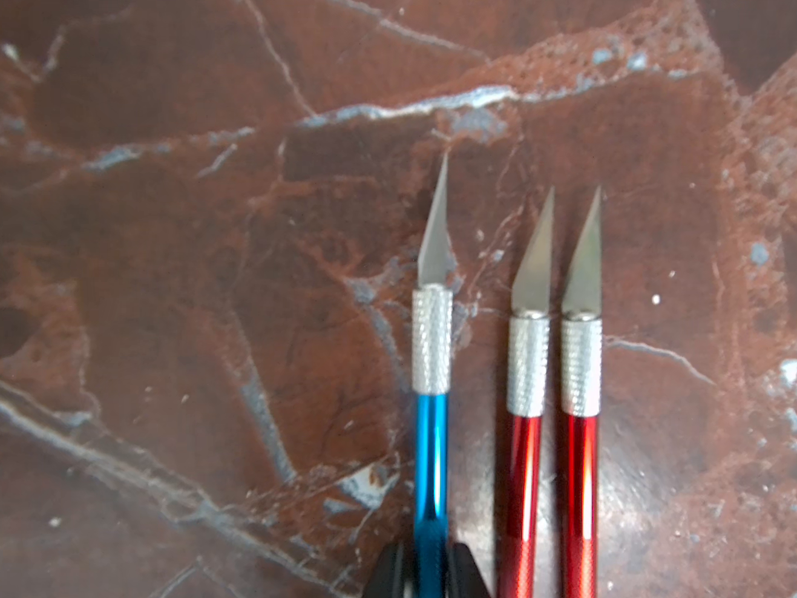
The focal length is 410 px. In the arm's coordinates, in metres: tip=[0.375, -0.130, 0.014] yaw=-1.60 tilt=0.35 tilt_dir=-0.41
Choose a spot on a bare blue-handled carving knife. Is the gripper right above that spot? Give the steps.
Bare blue-handled carving knife: at (431, 463)
Going straight down, the gripper lands at: (425, 563)
Offset right in the image ≈ 0.000 m
Offset up in the image ≈ 0.024 m
Image right, in the arm's axes = (cos(yaw), sin(yaw)) = (cos(-1.60), sin(-1.60)) = (-0.029, -1.000)
Image up, in the arm's axes = (-sin(yaw), cos(yaw)) = (1.000, -0.029)
Move = offset right × image right + offset up × image up = 0.000 × (-0.029, -1.000) + 0.024 × (1.000, -0.029) = (0.024, -0.001) m
New position = tip + move = (0.375, -0.130) + (0.024, -0.001) = (0.399, -0.131) m
Length of the move = √(0.024² + (-0.001)²) = 0.024 m
Lined up (within 0.02 m)? 0.024 ≥ 0.02, so no
